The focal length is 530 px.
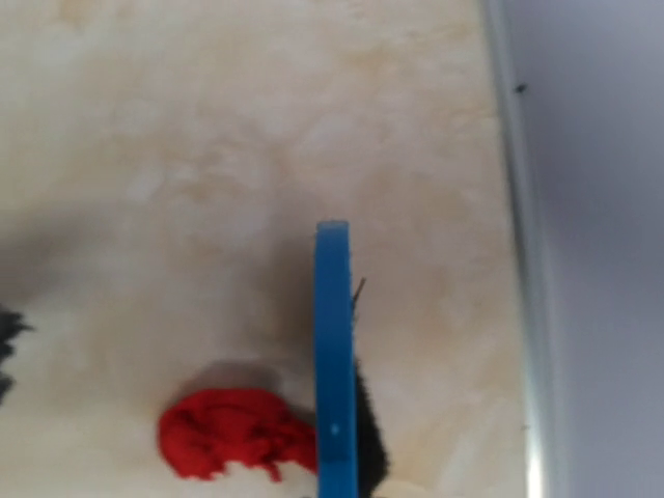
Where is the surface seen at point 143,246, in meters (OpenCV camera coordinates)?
(-0.056, -0.001, 0.158)

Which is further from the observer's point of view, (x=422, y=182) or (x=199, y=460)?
(x=422, y=182)

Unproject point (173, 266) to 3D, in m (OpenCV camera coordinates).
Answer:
(-0.048, 0.005, 0.162)

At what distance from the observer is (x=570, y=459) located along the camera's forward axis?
0.239 m

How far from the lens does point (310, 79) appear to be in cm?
19.1

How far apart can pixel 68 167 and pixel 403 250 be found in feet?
0.399

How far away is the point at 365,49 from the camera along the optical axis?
204 millimetres

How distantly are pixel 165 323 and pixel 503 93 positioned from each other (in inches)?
7.37

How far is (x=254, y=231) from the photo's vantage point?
0.175 meters

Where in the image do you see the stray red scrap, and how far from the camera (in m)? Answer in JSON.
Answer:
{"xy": [233, 446], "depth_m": 0.156}

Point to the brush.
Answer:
[334, 353]

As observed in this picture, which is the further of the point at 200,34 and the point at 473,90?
the point at 473,90

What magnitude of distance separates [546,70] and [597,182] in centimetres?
7.1

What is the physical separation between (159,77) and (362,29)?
86 mm

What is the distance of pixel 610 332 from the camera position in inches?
10.44

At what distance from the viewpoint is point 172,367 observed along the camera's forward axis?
0.519 feet

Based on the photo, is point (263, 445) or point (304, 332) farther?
point (304, 332)

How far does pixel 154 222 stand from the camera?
0.160 m

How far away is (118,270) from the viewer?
15.4cm
